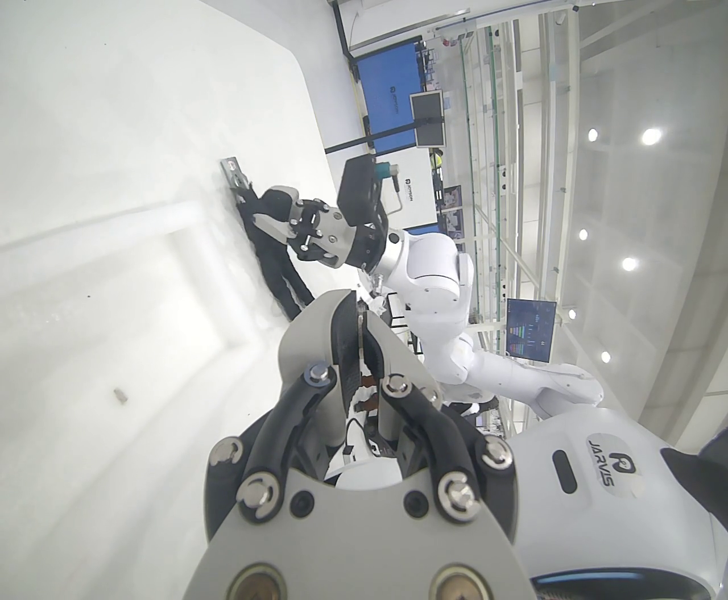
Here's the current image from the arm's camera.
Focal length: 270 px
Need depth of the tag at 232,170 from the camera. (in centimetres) 32.7 centimetres
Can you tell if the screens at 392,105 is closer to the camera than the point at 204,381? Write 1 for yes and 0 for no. 0
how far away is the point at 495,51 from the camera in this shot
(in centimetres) 379.5 centimetres
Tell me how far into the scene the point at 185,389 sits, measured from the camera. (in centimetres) 24.5 centimetres
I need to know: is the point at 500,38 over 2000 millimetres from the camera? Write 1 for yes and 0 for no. 1
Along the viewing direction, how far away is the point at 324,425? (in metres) 0.093 metres
